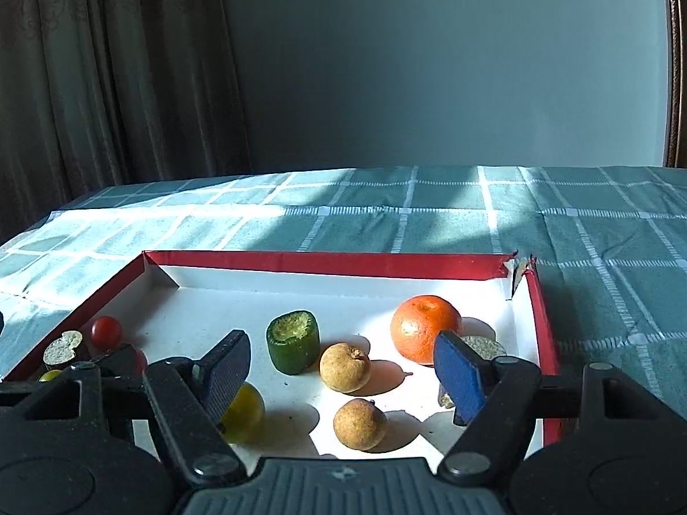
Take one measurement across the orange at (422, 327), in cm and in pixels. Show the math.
Actual span ≈ 4.1 cm
Opposite edges: (400, 353), (445, 300)
Span in the image = √((445 - 400)² + (353 - 300)²) = 70 px
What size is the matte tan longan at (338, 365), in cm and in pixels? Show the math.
Actual span ≈ 2.9 cm
Opposite edges: (320, 360), (369, 375)
Span in the image = √((369 - 320)² + (375 - 360)²) = 51 px
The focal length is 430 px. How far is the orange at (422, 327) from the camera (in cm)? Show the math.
Depth = focal length · actual span / span in the image = 430 · 4.1 / 70 = 25.2 cm
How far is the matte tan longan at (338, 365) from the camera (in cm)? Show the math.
Depth = focal length · actual span / span in the image = 430 · 2.9 / 51 = 24.5 cm
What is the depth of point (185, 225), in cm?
49.6
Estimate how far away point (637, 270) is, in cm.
30.1
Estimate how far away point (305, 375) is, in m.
0.254
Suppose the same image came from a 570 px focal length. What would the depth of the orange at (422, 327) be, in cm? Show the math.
Depth = focal length · actual span / span in the image = 570 · 4.1 / 70 = 33.4 cm
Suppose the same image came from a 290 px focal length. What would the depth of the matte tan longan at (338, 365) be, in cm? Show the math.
Depth = focal length · actual span / span in the image = 290 · 2.9 / 51 = 16.5 cm
